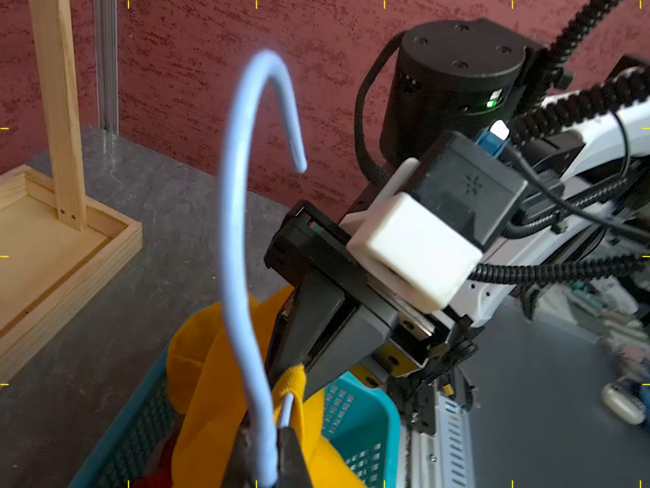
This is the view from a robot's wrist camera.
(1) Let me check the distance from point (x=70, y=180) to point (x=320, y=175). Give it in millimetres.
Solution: 494 mm
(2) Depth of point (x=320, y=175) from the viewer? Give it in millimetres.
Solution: 827 mm
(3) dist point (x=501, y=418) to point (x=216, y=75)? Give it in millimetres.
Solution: 772 mm
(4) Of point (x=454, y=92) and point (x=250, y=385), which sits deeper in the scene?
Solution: Point (x=454, y=92)
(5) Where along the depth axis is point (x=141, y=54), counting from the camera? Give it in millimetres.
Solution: 739 mm
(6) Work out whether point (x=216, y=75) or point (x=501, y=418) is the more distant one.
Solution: Point (x=216, y=75)
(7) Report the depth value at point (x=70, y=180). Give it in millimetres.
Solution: 505 mm
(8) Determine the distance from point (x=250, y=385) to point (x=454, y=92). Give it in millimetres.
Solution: 170 mm
